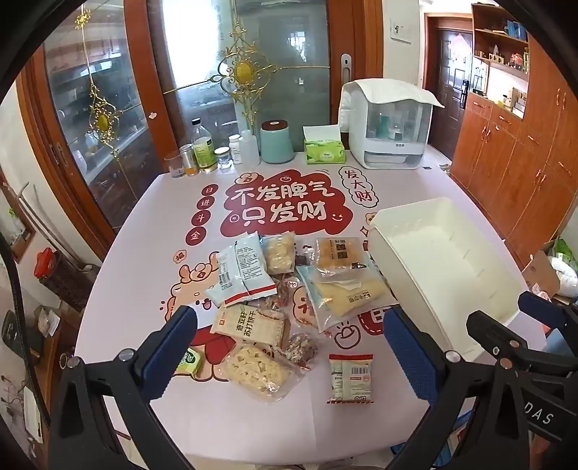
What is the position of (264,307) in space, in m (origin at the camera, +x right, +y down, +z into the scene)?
(-0.038, 0.102, 0.354)

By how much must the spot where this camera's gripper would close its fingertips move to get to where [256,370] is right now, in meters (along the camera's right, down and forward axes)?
(-0.043, 0.143, 0.147)

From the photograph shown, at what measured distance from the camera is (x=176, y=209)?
59.9cm

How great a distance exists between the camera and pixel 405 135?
57.1 cm

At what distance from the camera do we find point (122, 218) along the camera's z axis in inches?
39.81

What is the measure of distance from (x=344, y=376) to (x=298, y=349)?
80 millimetres

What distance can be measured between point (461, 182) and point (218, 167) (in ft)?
7.49

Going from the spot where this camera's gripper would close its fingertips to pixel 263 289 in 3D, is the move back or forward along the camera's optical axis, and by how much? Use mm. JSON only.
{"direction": "forward", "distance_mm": 219}

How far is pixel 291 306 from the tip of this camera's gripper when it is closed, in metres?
0.26

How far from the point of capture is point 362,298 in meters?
0.34

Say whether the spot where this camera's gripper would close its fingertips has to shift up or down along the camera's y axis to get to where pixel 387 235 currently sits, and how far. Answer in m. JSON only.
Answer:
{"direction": "up", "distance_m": 0.055}

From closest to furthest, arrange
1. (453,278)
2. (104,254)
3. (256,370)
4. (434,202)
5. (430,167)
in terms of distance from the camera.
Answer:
1. (256,370)
2. (453,278)
3. (434,202)
4. (430,167)
5. (104,254)

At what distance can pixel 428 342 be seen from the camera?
7.1 cm

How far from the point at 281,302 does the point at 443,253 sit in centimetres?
37.6

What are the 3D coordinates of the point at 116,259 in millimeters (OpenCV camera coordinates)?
(-474, 41, 481)

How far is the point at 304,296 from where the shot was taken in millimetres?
388

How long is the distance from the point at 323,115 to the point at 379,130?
0.816 feet

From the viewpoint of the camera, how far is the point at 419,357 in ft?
0.22

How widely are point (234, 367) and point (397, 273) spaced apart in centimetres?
29.7

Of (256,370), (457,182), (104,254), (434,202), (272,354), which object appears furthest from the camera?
(457,182)

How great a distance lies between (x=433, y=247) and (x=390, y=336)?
436mm

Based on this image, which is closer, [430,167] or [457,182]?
[430,167]

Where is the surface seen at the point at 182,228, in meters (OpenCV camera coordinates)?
(-0.276, -0.044, 0.539)

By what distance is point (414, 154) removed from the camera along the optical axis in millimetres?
623

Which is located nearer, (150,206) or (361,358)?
(361,358)

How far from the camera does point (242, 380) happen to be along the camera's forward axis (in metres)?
0.27

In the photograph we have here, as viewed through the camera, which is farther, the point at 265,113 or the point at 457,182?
the point at 457,182
